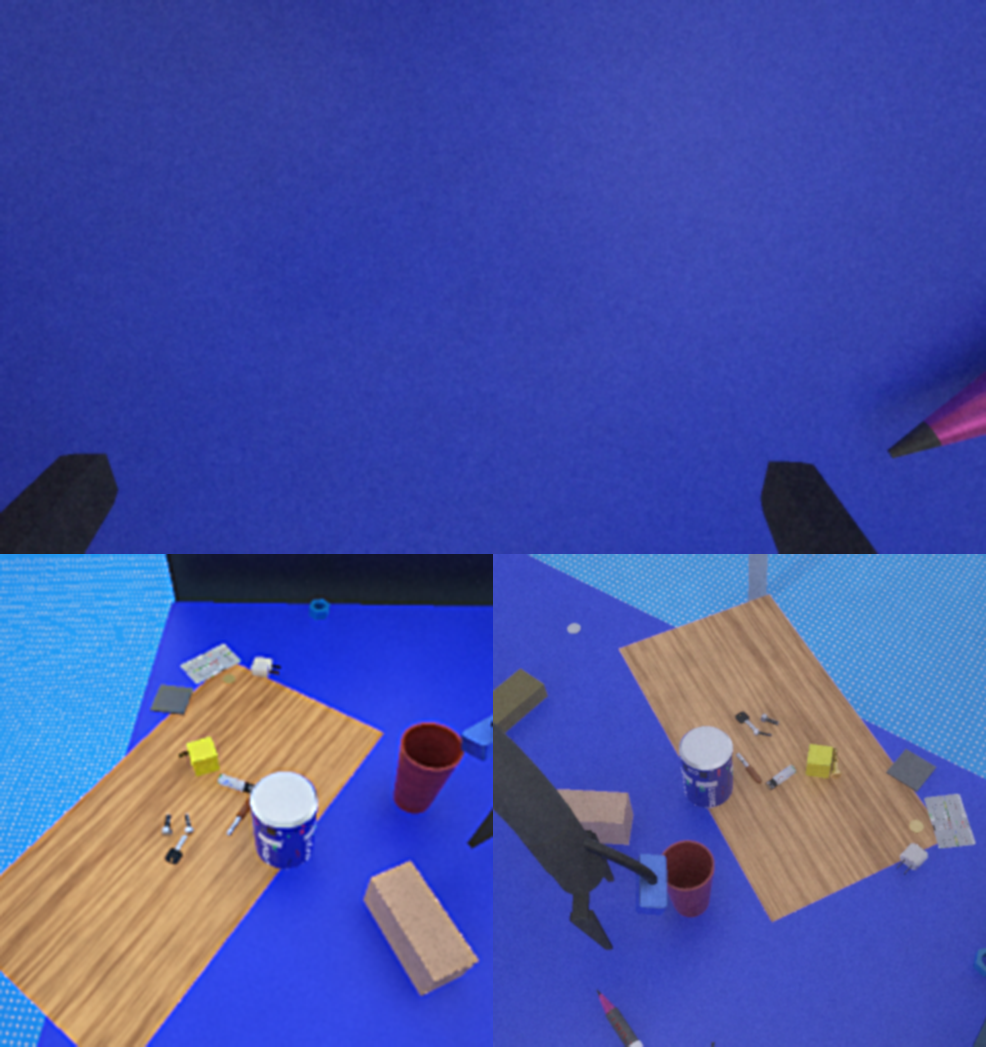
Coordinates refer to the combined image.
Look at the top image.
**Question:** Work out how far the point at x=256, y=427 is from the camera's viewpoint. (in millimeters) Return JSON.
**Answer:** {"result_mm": 149}

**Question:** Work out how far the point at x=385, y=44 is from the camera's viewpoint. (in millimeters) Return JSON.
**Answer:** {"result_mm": 124}

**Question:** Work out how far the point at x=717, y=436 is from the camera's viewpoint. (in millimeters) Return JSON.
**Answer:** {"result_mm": 150}

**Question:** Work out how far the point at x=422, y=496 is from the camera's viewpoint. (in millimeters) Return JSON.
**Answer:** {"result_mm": 154}

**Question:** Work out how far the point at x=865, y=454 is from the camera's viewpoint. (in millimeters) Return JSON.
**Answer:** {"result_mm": 151}

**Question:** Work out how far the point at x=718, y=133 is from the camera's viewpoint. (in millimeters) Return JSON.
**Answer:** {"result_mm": 129}

